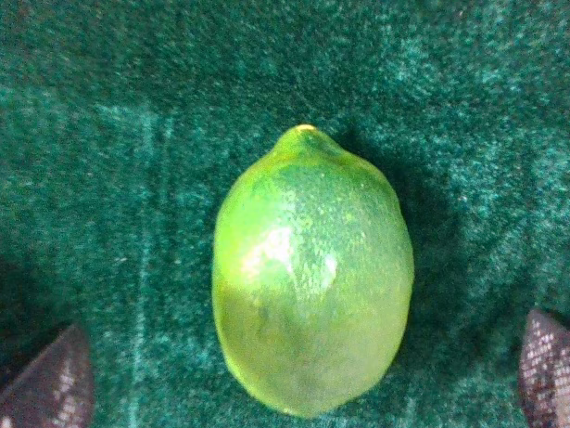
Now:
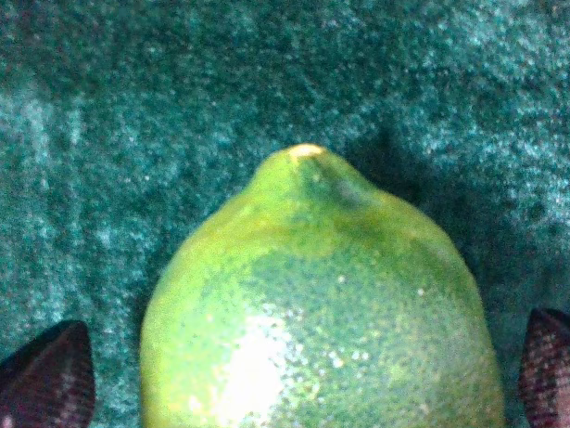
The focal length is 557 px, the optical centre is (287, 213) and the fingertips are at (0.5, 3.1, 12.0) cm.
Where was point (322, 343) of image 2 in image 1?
[313, 203]
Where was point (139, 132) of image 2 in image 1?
[206, 130]
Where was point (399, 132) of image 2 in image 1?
[359, 130]
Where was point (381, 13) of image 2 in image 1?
[346, 62]
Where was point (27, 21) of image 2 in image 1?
[147, 67]
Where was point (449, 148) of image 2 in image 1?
[389, 139]
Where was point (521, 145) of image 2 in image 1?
[431, 137]
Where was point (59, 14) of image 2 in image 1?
[165, 63]
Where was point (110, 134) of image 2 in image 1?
[189, 132]
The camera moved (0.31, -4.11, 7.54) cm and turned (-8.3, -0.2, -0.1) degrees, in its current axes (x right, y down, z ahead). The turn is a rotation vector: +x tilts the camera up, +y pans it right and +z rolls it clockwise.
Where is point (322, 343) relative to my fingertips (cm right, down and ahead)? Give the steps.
Match in image 1: (313, 203)
Lens distortion: small
Without the rotation = (313, 203) rotated by (8.3, 0.2, 0.1) degrees = (315, 122)
Disparity in y = 122 − 343 = -221 px
Pixels from centre = 122 − 213 = -91 px
Depth = (focal length × move down − pixels from centre × move ahead) ÷ disparity = (557 × (-4.11) − (-91) × 7.54) ÷ (-221) = (-2289.27 − (-686.14)) ÷ (-221) = -1603.13 ÷ (-221) = 7.3 cm
Right of the camera = (x − centre x) × depth ÷ focal length = (322 − 287) × 7.3 ÷ 557 = 0.5 cm
Down from the camera = (y − centre y) × depth ÷ focal length = (343 − 213) × 7.3 ÷ 557 = 1.7 cm
From the fingertips = (right, down, depth) − fingertips = (0.5, 1.7, 7.3) − (0.5, 3.1, 12.0) = (0.0, -1.4, -4.7) cm
Would the fingertips close on that exact spot? no
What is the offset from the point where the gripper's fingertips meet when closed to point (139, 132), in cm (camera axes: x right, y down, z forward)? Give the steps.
Match in image 1: (206, 130)
Lens distortion: small
Without the rotation = (206, 130) rotated by (8.3, 0.2, 0.1) degrees = (206, 45)
Disparity in y = 45 − 132 = -87 px
Pixels from centre = 45 − 213 = -168 px
Depth = (focal length × move down − pixels from centre × move ahead) ÷ disparity = (557 × (-4.11) − (-168) × 7.54) ÷ (-87) = (-2289.27 − (-1266.72)) ÷ (-87) = -1022.55 ÷ (-87) = 11.8 cm
Right of the camera = (x − centre x) × depth ÷ focal length = (139 − 287) × 11.8 ÷ 557 = -3.1 cm
Down from the camera = (y − centre y) × depth ÷ focal length = (132 − 213) × 11.8 ÷ 557 = -1.7 cm
From the fingertips = (right, down, depth) − fingertips = (-3.1, -1.7, 11.8) − (0.5, 3.1, 12.0) = (-3.6, -4.8, -0.2) cm
Would the fingertips close on that exact spot? no
